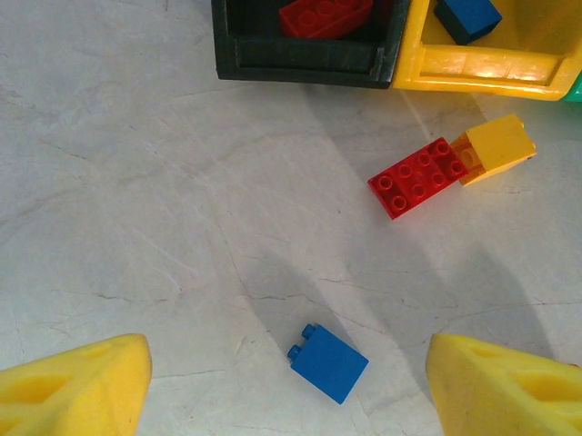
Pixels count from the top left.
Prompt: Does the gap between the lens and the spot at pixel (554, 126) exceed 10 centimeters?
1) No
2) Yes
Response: 2) Yes

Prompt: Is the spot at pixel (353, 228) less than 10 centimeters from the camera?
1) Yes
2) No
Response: 2) No

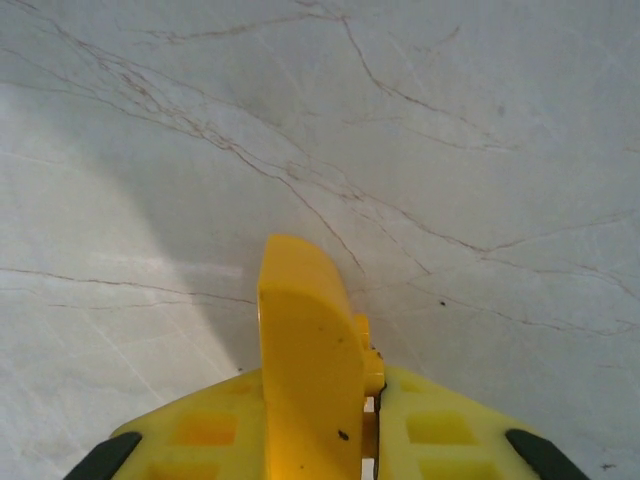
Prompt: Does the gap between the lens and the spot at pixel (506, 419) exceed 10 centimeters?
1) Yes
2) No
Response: 2) No

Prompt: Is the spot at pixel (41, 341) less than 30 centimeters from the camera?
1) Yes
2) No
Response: 1) Yes

